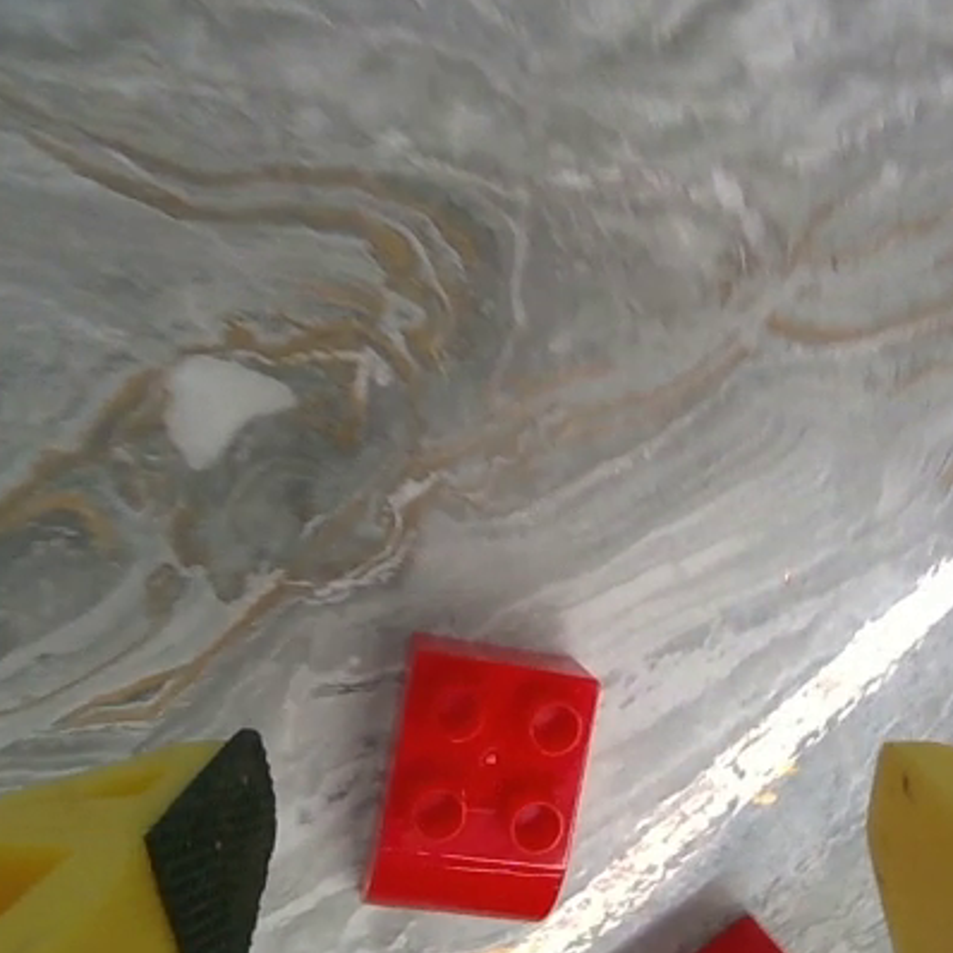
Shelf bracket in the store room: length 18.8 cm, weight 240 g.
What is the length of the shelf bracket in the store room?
The shelf bracket is 18.8 cm long.

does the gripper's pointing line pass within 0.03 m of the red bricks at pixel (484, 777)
no

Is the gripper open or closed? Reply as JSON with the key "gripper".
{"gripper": "open"}

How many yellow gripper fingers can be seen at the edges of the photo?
Two fingers

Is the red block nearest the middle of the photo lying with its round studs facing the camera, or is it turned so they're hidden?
It is lying with its round studs facing the camera.

